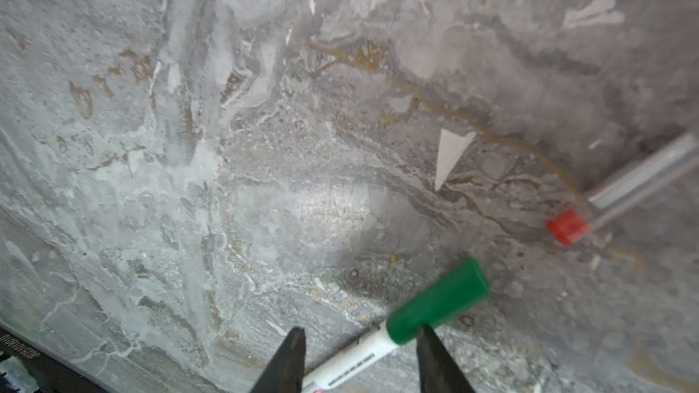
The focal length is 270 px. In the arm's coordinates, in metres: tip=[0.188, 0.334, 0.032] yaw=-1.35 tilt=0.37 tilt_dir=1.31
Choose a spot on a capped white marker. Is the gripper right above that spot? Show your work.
Capped white marker: pixel (355, 358)
Spot straight below the gripper: (371, 304)
Gap right in the picture ≈ -0.005 m
Gap up in the picture ≈ -0.023 m
Picture right, in the arm's axes = (cos(yaw), sin(yaw)) = (cos(-1.35), sin(-1.35)) = (0.219, -0.976)
Picture up, in the arm's axes = (-sin(yaw), cos(yaw)) = (0.976, 0.219)
Move = gap right × picture right + gap up × picture up = -0.005 × (0.219, -0.976) + (-0.023) × (0.976, 0.219) = (-0.024, 0.000) m
Goal = tip + move = (0.188, 0.334) + (-0.024, 0.000) = (0.164, 0.334) m
Length of the move = √((-0.024)² + 0.000²) = 0.024 m
Lined up (within 0.02 m)? 0.024 ≥ 0.02, so no
